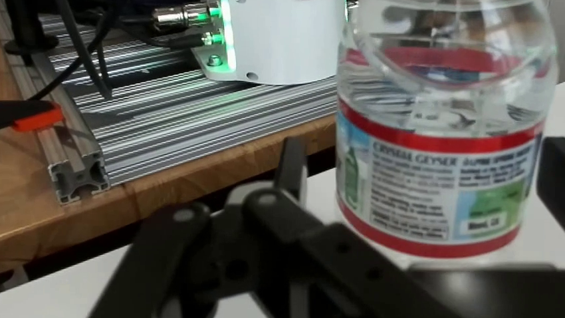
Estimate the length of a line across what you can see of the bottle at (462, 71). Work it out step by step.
Real size ~ 6.2 cm
Endpoints: (338, 70), (557, 72)
Apparent size = sqrt((557 - 338)**2 + (72 - 70)**2) = 219 px
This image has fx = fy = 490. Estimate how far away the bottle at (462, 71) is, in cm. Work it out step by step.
Distance = focal length * real size / apparent size = 490 * 6.2 / 219 = 13.9 cm
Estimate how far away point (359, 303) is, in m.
0.079
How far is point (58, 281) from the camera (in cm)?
26.2
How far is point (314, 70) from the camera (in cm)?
52.4
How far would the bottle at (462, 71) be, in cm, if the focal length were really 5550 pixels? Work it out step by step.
Distance = focal length * real size / apparent size = 5550 * 6.2 / 219 = 157.1 cm
